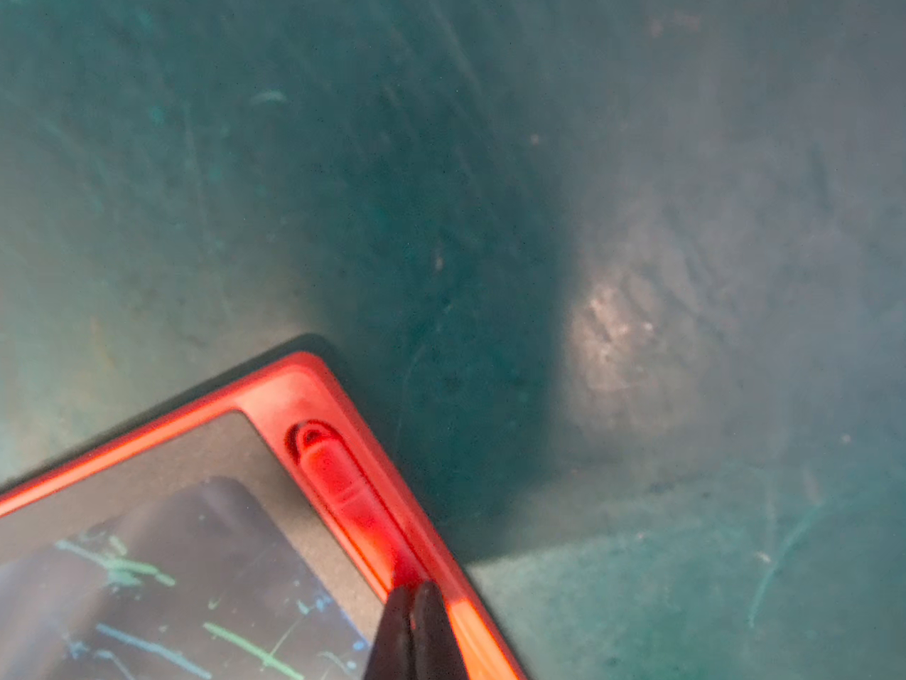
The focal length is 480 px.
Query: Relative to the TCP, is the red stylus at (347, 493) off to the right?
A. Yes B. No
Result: B. No
